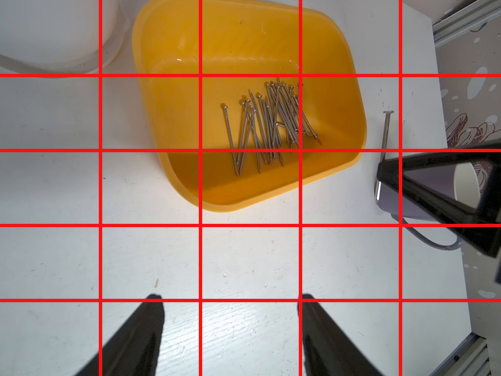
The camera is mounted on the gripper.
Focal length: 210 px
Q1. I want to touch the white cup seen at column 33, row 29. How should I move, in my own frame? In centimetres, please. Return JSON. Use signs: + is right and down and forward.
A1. {"right_cm": -11.0, "down_cm": -10.7, "forward_cm": 7.6}

